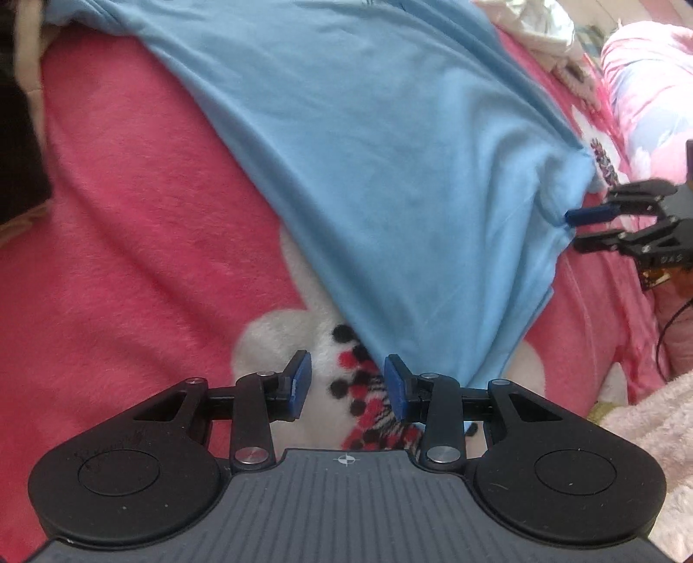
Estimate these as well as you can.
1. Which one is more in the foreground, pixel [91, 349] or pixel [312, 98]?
pixel [91, 349]
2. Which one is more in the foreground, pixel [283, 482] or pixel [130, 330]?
pixel [283, 482]
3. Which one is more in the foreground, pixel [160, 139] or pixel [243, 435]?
pixel [243, 435]
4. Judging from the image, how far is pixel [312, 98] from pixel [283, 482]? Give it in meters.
0.198
